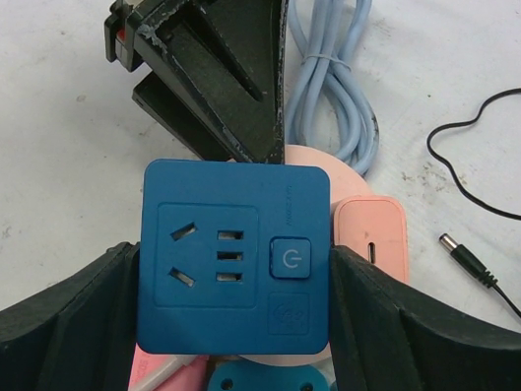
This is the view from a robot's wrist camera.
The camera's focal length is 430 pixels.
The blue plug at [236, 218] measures 55 millimetres across.
